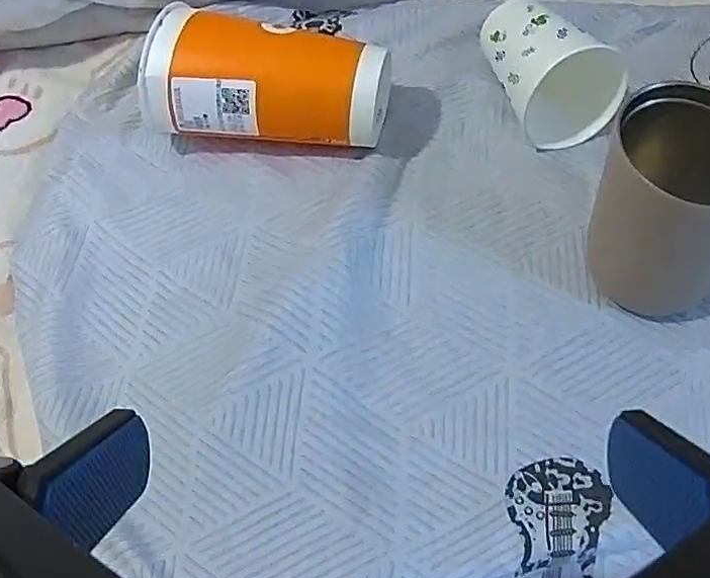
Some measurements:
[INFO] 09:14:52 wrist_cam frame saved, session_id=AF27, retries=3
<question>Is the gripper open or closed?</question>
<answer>Open</answer>
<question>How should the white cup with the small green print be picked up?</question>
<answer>Grip it gently so its thin sides don't get crushed.</answer>
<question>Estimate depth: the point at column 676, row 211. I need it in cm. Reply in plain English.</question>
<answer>Looks like 30.4 cm.</answer>
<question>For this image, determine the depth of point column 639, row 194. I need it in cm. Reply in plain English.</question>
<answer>That's 31.1 cm.</answer>
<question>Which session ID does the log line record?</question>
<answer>AF27</answer>
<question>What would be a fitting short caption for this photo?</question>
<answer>Cups on a patterned cloth</answer>
